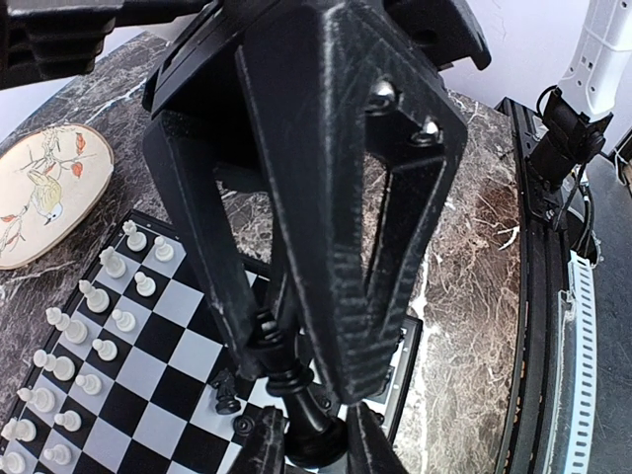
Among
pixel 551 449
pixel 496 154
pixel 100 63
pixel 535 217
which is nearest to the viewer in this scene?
pixel 551 449

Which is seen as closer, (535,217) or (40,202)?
(40,202)

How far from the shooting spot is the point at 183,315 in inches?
9.66

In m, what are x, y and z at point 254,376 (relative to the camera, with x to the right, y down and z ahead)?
(-0.015, 0.039, 0.089)

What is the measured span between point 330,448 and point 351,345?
0.124ft

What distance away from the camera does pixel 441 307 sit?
29.2 cm

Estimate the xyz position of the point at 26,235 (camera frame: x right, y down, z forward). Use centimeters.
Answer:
(-28.9, -0.3, 26.5)

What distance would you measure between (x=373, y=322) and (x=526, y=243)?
1.209 feet

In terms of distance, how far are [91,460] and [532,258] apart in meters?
0.468

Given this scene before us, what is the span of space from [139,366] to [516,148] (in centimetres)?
56.3

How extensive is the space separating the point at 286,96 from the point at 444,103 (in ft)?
0.148

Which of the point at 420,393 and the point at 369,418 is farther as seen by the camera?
the point at 420,393

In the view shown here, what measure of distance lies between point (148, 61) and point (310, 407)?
57.4 cm

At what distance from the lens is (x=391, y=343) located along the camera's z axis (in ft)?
0.248

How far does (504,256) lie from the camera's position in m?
0.332

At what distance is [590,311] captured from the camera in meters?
0.301

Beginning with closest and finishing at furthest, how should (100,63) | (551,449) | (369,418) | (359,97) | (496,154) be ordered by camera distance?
(359,97) < (369,418) < (551,449) < (496,154) < (100,63)

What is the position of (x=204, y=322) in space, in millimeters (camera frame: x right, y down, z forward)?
(-78, 64, 244)

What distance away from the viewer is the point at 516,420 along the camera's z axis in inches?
9.31

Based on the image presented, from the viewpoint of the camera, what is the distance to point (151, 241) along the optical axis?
0.276 metres

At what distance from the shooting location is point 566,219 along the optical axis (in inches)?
14.76

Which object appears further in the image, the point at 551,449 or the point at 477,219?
the point at 477,219

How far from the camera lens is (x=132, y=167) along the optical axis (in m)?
0.340
